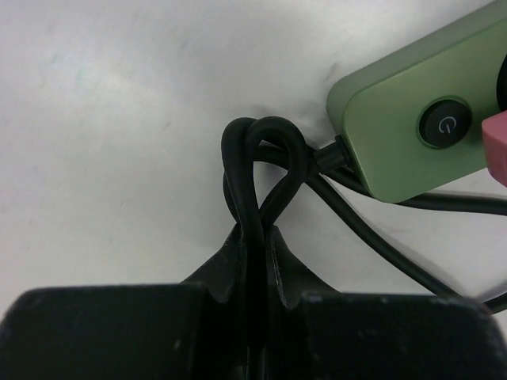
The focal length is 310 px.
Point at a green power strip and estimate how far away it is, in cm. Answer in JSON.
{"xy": [407, 114], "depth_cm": 10.2}
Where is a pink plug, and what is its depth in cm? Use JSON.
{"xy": [495, 124], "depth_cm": 9.5}
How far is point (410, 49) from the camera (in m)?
0.11
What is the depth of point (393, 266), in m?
0.16
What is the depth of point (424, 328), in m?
0.03
